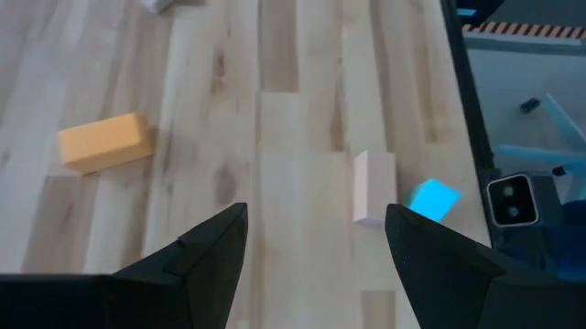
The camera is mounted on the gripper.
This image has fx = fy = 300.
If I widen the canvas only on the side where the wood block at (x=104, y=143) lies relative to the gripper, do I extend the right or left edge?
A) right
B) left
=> B
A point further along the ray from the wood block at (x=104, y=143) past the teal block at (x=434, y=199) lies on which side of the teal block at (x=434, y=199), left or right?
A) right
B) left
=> A
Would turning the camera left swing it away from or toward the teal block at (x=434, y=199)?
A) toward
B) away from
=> B
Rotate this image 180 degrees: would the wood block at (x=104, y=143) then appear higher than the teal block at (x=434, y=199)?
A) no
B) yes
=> A
